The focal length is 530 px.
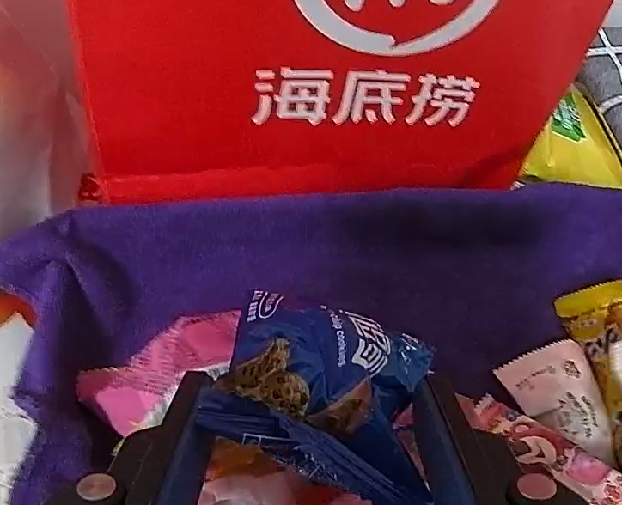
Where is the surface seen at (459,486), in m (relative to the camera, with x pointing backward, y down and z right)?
(-0.081, 0.040, 0.025)

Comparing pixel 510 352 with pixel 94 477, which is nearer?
pixel 94 477

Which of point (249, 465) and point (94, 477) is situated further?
point (249, 465)

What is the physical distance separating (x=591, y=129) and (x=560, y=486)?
29.2 centimetres

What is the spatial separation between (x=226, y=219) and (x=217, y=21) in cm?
9.4

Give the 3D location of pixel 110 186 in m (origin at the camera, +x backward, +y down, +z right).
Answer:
(-0.216, -0.028, -0.087)

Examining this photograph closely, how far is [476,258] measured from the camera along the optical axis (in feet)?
0.904

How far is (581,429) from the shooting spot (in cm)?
20.4

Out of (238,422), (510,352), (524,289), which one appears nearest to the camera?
(238,422)

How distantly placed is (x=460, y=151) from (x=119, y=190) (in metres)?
0.159

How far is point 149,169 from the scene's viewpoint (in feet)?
0.709

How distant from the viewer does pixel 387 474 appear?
10.9cm

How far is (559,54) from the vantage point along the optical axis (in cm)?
21.0

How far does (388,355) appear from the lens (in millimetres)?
123

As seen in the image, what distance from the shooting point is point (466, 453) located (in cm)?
8.7

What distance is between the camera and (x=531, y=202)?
0.274 metres

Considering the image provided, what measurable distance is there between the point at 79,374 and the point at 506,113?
0.219 meters

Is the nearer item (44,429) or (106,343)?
(44,429)

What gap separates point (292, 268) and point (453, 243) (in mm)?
87

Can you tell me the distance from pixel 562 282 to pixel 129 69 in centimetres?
24.6

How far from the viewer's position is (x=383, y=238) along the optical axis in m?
0.261

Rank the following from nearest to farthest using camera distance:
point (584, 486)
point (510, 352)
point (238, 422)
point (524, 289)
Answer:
point (238, 422)
point (584, 486)
point (510, 352)
point (524, 289)

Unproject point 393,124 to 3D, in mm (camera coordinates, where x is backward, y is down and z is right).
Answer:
(-224, -55, 36)
